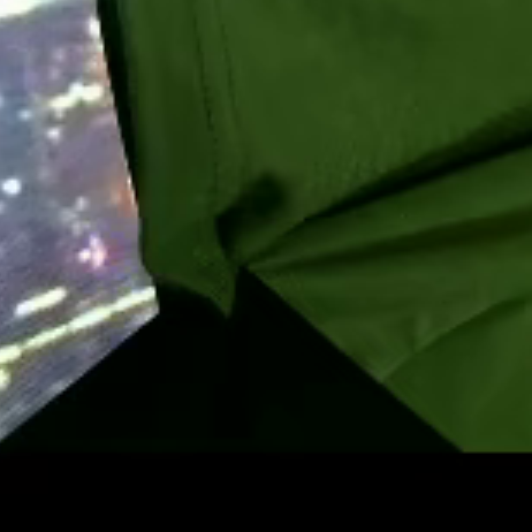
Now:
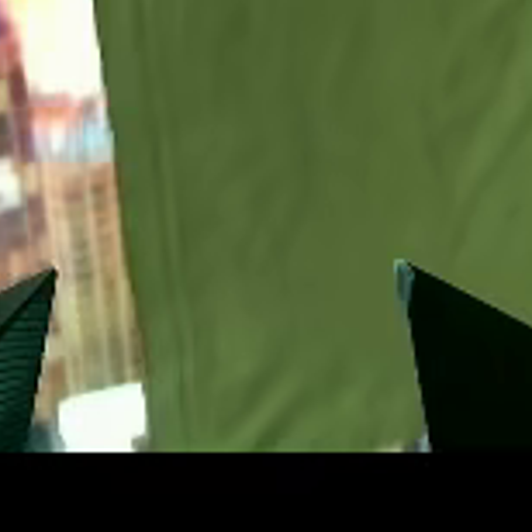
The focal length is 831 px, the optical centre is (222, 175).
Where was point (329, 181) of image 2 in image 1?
out of view
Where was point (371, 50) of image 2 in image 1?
out of view
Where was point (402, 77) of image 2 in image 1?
out of view
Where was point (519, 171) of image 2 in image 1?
out of view
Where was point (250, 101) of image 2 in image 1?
out of view
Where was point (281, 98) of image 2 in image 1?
out of view
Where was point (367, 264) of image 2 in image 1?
out of view
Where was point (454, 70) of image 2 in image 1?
out of view
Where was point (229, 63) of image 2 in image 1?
out of view
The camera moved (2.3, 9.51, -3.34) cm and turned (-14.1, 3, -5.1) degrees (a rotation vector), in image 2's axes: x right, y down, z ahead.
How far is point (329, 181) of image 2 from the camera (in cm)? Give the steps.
Match in image 1: out of view, so can't triangulate
Depth ~ 30.0 cm
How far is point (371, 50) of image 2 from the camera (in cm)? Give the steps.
Match in image 1: out of view, so can't triangulate
Depth ~ 28.2 cm
